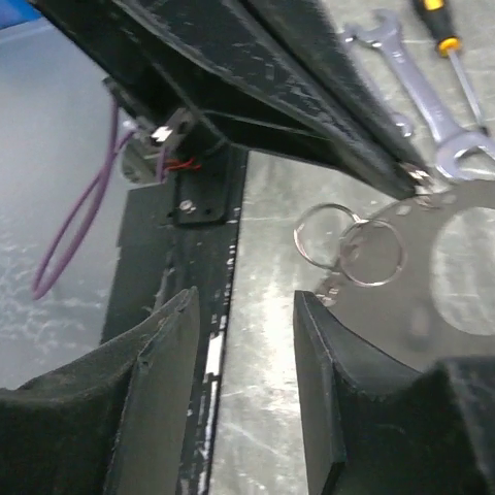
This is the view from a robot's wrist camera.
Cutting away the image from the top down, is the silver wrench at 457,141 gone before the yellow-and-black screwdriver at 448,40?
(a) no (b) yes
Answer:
a
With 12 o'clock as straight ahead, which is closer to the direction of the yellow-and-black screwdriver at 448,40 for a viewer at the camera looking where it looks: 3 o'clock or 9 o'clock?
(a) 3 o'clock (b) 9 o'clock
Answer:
a
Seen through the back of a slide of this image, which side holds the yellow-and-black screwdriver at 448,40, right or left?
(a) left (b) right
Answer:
a
